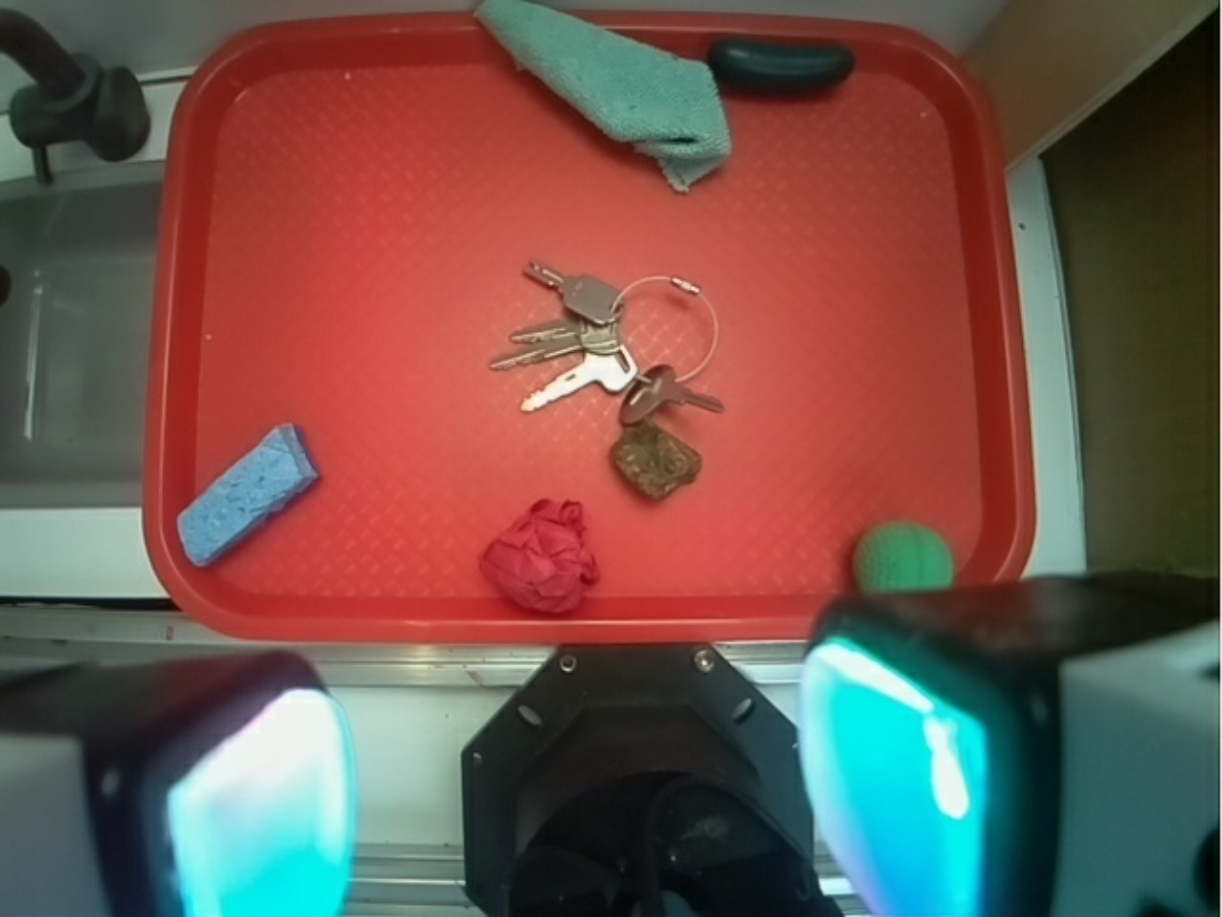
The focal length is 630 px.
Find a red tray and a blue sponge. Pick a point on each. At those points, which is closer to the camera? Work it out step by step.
Red tray: pixel (384, 213), depth ~ 30.5 cm
Blue sponge: pixel (247, 493), depth ~ 27.1 cm
Depths: 27.1 < 30.5
Answer: blue sponge
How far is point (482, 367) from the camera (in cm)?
29.9
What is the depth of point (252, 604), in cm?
27.9
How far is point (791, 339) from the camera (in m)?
0.303
